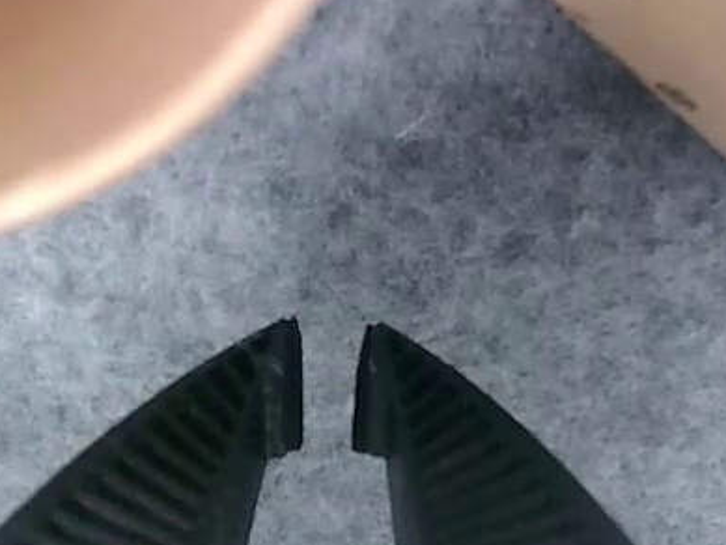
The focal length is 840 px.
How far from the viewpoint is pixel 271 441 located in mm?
114

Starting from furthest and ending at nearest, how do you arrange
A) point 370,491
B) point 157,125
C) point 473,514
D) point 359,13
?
point 370,491, point 359,13, point 473,514, point 157,125

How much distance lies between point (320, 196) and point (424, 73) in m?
0.025

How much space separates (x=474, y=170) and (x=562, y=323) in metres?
0.030

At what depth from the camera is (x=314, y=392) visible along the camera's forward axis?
0.142 m

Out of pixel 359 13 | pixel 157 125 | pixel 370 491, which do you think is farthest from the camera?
pixel 370 491

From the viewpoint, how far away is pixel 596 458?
0.149 m

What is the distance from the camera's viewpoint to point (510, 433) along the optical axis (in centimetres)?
10.3

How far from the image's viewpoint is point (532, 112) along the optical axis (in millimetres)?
132

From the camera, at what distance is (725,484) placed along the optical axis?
15.2cm

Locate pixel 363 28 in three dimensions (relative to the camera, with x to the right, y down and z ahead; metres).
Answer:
(0.000, -0.037, 0.127)

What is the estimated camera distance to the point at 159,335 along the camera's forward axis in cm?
13.7

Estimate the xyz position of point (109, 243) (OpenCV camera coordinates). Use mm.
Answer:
(-40, -5, 133)

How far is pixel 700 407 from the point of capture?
14.8 cm

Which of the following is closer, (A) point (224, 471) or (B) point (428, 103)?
(A) point (224, 471)

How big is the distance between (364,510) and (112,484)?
0.210ft

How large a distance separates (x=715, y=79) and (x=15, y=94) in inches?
2.72

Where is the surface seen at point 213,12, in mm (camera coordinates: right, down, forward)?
(-10, -17, 55)

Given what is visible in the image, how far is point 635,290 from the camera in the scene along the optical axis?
0.141 m

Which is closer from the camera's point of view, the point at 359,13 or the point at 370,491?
the point at 359,13

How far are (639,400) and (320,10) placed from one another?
85 millimetres

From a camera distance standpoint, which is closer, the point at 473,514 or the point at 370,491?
the point at 473,514

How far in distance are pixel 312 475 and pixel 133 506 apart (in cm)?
5.8
